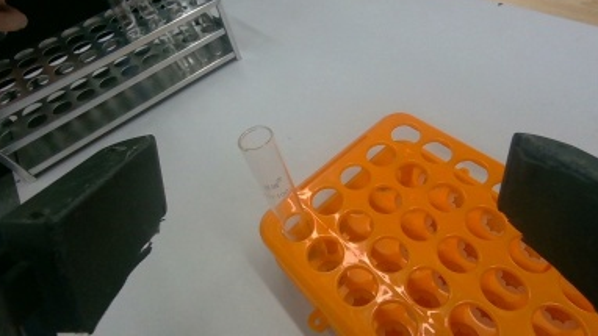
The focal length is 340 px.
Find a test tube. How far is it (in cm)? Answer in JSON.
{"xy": [257, 144], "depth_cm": 14.1}
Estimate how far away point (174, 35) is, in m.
0.35
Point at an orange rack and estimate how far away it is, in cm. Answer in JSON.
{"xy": [410, 263], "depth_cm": 16.0}
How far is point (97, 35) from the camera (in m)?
0.33
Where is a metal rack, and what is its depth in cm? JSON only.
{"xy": [57, 74], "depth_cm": 30.3}
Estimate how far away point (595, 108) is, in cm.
26.0
